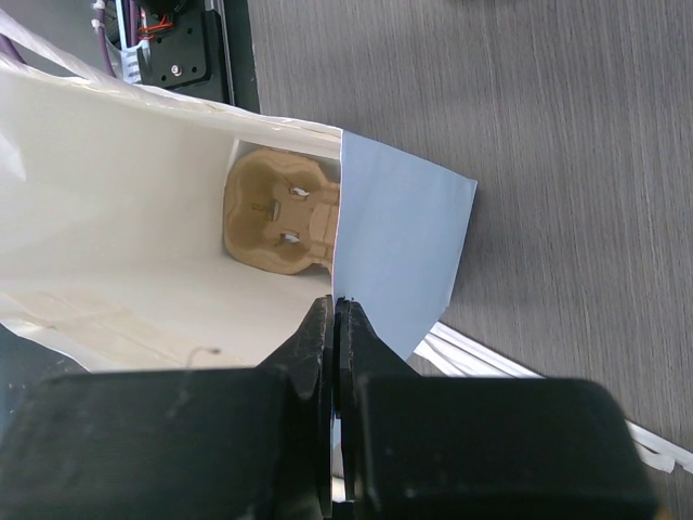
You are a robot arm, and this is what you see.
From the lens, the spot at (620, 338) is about 0.342 meters away.
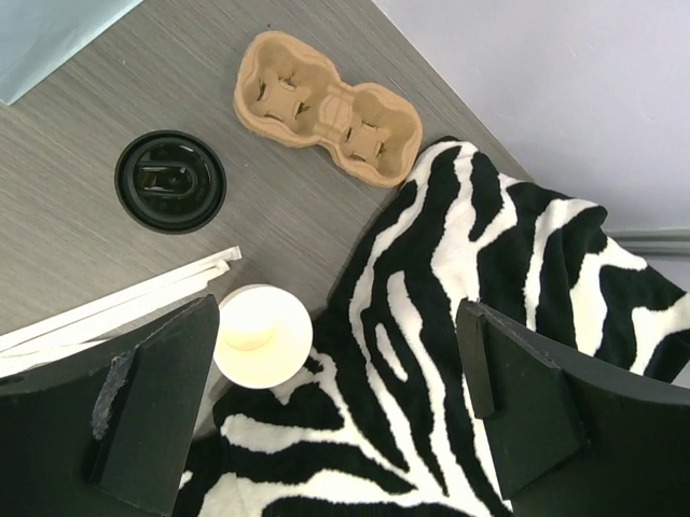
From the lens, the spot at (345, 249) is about 0.521 meters away.
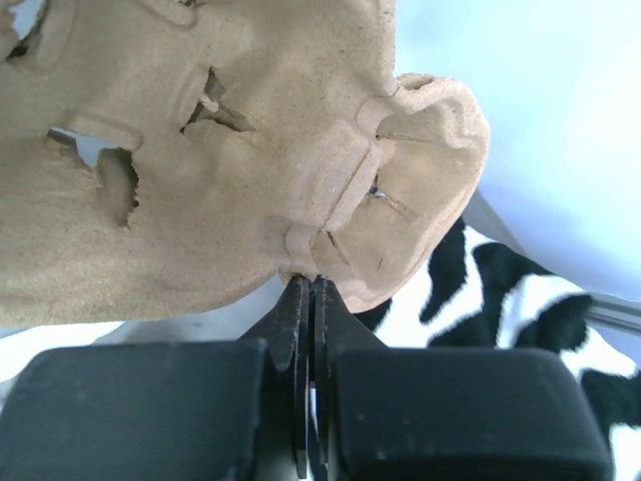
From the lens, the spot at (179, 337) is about 0.373 meters away.
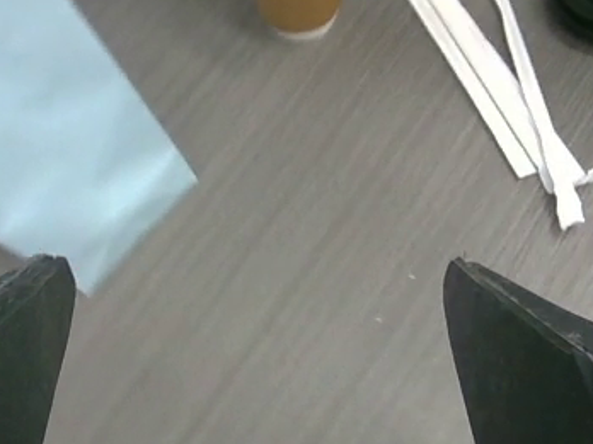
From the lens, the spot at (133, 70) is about 0.517 meters away.
